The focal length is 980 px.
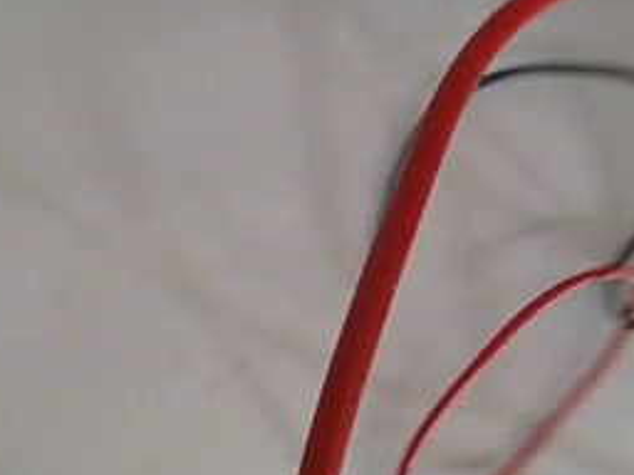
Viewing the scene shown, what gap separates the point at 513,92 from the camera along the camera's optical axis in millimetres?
285

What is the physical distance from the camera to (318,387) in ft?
0.847

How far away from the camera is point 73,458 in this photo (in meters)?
0.240

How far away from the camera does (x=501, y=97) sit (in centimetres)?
28.4

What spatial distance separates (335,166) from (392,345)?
5.1cm

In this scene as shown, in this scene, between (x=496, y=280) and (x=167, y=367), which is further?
(x=496, y=280)

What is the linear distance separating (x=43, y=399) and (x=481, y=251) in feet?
0.410

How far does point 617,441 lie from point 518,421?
3.1 cm

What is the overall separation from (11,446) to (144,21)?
11.6 cm

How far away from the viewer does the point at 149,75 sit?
0.258 m

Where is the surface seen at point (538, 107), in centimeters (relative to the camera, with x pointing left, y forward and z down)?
(-6.4, 28.6, -3.8)

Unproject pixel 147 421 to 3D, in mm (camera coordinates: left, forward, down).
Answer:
(43, 246, 47)

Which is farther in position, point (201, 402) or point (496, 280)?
point (496, 280)

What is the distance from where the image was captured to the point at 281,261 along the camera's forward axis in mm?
260

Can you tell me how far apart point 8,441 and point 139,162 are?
78 mm

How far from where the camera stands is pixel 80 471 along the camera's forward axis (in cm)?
24.0

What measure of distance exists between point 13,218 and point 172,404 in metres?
0.062

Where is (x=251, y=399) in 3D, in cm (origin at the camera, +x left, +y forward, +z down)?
(1.7, 25.3, 4.2)

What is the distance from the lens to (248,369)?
0.833 feet

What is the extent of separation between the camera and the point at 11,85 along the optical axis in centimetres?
24.8

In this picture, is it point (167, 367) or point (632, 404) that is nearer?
point (167, 367)
